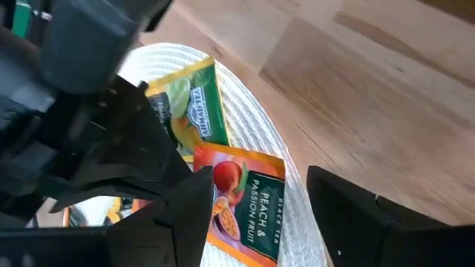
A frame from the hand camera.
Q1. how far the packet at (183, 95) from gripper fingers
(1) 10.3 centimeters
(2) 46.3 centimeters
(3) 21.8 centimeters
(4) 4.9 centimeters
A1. (1)

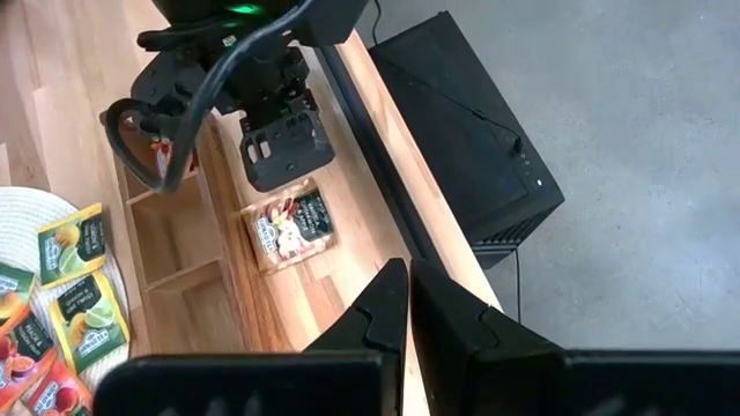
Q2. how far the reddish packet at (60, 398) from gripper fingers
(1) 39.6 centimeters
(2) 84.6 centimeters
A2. (1)

